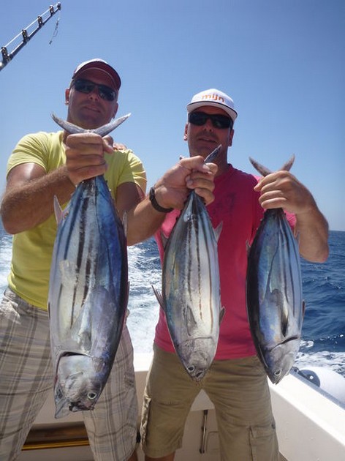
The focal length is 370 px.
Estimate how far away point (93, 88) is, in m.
1.21
